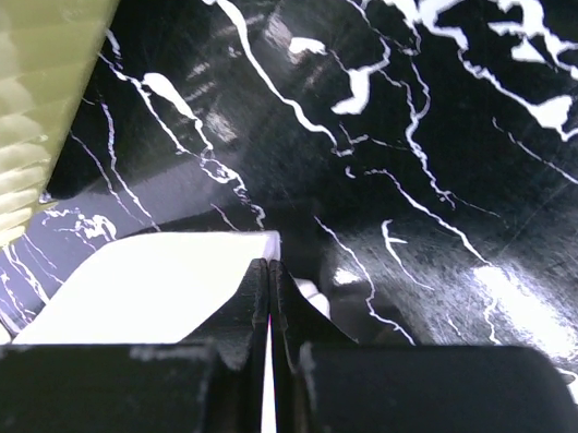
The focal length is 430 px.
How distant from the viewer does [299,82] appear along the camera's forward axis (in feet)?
0.438

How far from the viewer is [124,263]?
0.702ft

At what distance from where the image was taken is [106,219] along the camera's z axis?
226mm

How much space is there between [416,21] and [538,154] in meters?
0.046

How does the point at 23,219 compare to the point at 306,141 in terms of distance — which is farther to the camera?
the point at 23,219

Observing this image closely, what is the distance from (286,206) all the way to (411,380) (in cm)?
12.7

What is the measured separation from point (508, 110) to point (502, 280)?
0.165 ft

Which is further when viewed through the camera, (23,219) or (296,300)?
(23,219)

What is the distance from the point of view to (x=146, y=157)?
0.613 ft

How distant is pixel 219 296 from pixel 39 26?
114mm

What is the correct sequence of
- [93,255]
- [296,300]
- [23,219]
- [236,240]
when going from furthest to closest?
[93,255] > [23,219] > [236,240] > [296,300]

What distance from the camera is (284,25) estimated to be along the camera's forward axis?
128 millimetres

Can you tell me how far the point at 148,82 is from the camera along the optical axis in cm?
16.7

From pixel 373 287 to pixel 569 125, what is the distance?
7.8cm

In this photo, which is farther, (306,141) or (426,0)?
(306,141)

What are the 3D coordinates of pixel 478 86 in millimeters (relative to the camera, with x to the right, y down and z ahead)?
(48, -33, 109)

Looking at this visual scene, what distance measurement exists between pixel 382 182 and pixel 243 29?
0.066 m

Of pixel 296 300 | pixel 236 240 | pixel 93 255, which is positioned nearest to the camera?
pixel 296 300

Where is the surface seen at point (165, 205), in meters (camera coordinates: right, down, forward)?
(-0.057, -0.005, 0.195)

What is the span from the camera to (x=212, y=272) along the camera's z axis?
177mm

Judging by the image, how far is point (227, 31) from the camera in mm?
139

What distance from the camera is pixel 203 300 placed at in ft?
0.603

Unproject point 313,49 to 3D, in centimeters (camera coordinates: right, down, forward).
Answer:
(0.7, -4.9, 12.6)
